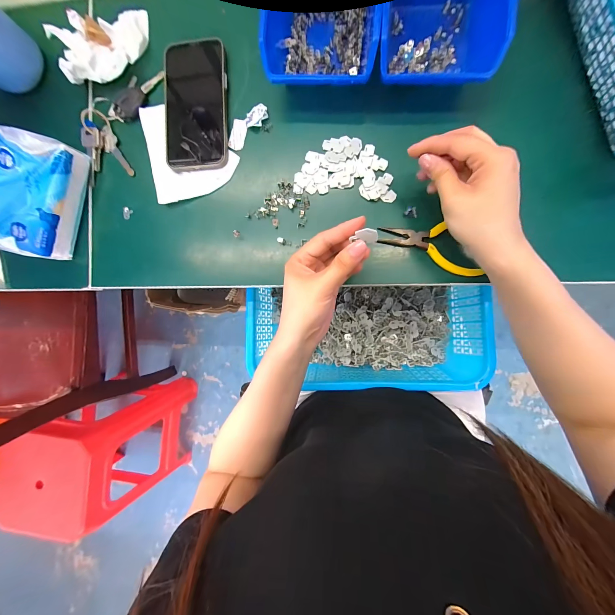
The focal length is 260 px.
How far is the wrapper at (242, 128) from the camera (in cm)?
32.8
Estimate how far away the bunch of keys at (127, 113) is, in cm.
34.3
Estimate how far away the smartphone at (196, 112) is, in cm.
32.8
